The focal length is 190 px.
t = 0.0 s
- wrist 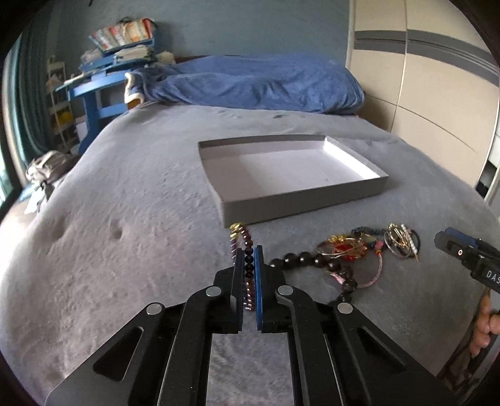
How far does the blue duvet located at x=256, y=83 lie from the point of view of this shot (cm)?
89.1
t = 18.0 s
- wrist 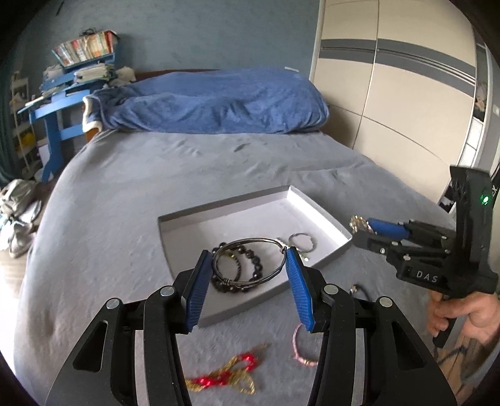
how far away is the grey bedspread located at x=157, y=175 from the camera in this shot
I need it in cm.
47.6
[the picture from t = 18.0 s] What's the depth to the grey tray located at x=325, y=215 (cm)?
36.4
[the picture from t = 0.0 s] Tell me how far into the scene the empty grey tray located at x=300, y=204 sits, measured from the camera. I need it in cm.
22.4
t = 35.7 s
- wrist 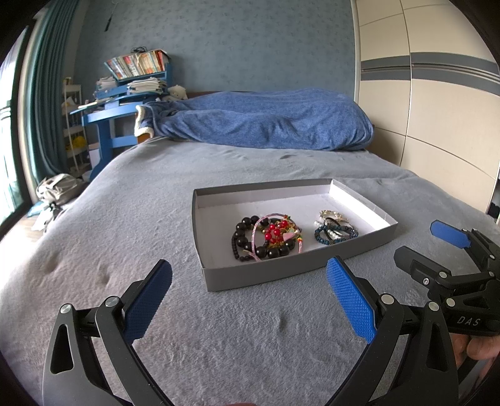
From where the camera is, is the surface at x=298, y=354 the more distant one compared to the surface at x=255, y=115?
nope
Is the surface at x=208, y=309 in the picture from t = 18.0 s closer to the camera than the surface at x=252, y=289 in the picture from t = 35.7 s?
nope
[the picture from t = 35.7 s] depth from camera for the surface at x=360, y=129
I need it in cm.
90.1
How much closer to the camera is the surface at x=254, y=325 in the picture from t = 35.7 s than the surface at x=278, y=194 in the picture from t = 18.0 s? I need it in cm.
27.5
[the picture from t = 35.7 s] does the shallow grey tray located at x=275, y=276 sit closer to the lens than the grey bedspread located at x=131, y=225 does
yep
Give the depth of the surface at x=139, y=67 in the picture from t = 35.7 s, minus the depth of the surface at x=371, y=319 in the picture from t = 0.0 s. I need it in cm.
101.5
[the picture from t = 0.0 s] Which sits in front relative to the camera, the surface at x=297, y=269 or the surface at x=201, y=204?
surface at x=297, y=269
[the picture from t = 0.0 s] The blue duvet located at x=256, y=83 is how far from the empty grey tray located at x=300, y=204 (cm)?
94.3
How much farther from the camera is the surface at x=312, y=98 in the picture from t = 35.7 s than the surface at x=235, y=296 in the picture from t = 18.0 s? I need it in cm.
82.9
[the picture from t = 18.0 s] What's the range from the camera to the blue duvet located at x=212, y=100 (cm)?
88.8
